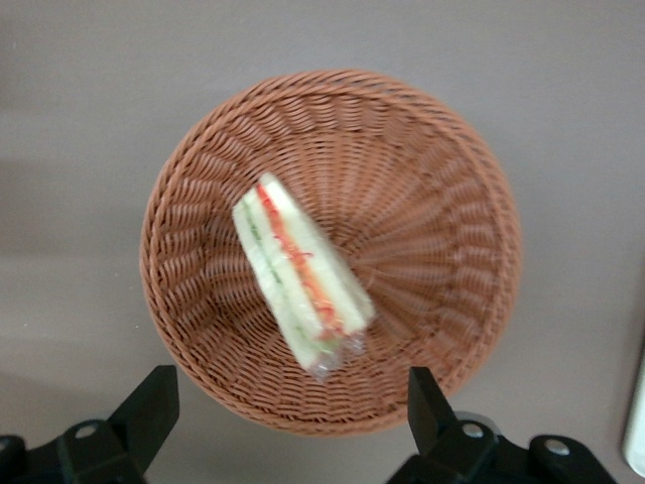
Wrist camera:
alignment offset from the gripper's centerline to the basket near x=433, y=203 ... right by 4.2 inches, then up by 2.4 inches
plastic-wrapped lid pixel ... can't see any plastic-wrapped lid
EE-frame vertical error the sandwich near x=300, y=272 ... up by 0.8 inches
